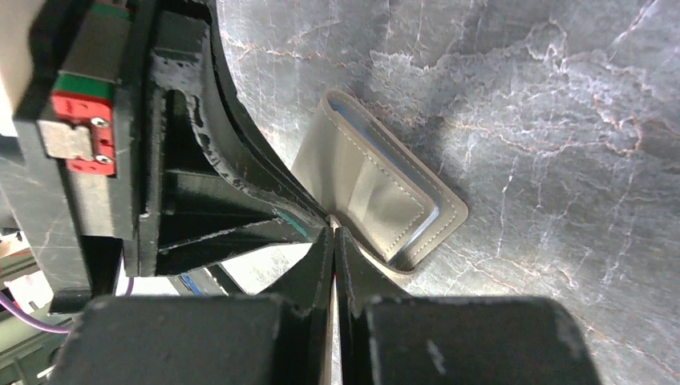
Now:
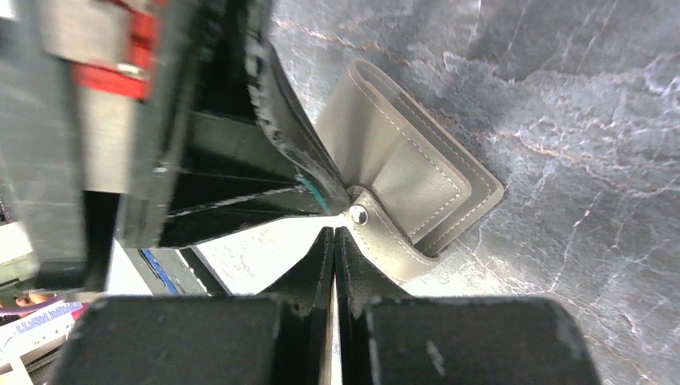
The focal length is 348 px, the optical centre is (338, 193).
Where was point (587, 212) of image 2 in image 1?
[510, 178]
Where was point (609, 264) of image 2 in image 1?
[538, 223]
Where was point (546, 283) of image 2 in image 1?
[492, 249]
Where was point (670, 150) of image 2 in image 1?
[561, 109]
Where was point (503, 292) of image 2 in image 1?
[459, 263]
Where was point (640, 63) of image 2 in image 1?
[520, 35]
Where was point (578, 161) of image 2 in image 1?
[493, 131]
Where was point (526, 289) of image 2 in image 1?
[477, 258]
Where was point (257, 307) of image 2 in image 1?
on the gripper
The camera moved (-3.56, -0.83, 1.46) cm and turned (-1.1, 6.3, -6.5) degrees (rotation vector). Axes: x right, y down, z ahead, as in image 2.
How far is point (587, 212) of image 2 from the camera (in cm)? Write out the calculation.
Same point in image 1: (510, 178)
Lens distortion: small
Corrected for the turn = (510, 178) rotated by (1.1, -6.3, 6.5) degrees = (466, 189)
Parallax in x = 466 − 587 = -121 px
Pixels from centre = 466 − 338 = 128 px
Depth = (focal length × move right − pixels from centre × move ahead) / parallax = (348 × (-3.56) − 128 × 1.46) / (-121) = (-1238.88 − 186.88) / (-121) = -1425.76 / (-121) = 11.8 cm
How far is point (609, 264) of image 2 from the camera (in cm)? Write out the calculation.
Same point in image 1: (538, 223)
Lens distortion: small
Corrected for the turn = (538, 223) rotated by (1.1, -6.3, 6.5) degrees = (486, 234)
Parallax in x = 486 − 609 = -123 px
Pixels from centre = 486 − 338 = 148 px
Depth = (focal length × move right − pixels from centre × move ahead) / parallax = (348 × (-3.56) − 148 × 1.46) / (-123) = (-1238.88 − 216.08) / (-123) = -1454.96 / (-123) = 11.8 cm
